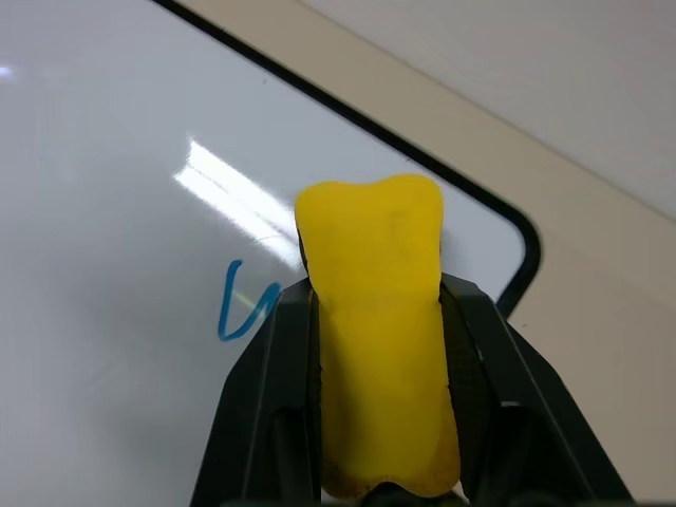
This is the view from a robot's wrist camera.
| the eraser at <379, 318>–the unerased squiggle at <224, 306> distance | 63 mm |
| farther item, the eraser at <379, 318> vs the unerased squiggle at <224, 306> | the unerased squiggle |
| nearer of pixel <482, 208> and pixel <436, 411> | pixel <436, 411> |
